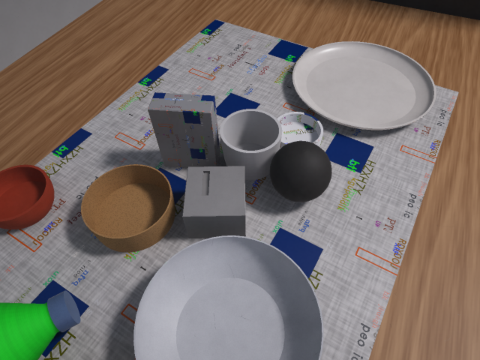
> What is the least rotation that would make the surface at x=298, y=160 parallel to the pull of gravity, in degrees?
67 deg
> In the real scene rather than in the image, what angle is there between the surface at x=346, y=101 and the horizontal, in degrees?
0 deg
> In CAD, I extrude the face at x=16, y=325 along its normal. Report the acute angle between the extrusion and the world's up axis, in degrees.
33 deg
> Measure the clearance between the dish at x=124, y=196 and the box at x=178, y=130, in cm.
3 cm
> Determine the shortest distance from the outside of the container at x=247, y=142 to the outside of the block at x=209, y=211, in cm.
1 cm
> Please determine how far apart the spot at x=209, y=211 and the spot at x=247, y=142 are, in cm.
14 cm
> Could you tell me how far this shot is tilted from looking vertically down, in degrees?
37 deg
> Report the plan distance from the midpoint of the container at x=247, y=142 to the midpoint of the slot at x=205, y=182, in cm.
8 cm
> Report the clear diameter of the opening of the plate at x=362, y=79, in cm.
20 cm
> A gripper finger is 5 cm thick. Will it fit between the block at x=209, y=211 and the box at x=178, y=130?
no
